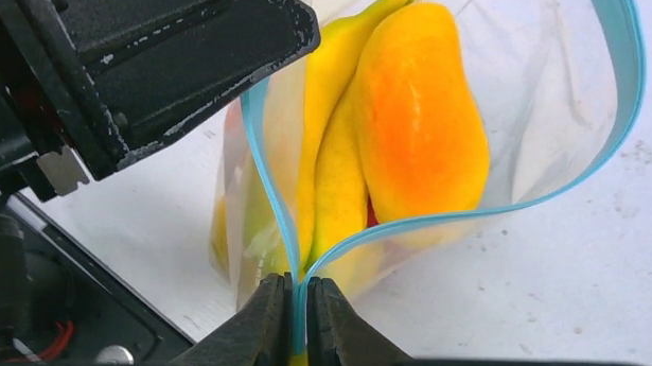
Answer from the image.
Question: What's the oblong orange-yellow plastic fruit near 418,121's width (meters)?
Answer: My estimate is 0.058 m.

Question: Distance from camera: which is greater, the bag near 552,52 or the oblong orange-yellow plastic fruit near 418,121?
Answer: The bag lies farther out.

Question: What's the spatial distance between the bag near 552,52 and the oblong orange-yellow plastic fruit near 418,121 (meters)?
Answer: Somewhere around 0.270 m.

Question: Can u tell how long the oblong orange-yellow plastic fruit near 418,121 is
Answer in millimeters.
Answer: Best guess, 98 mm.

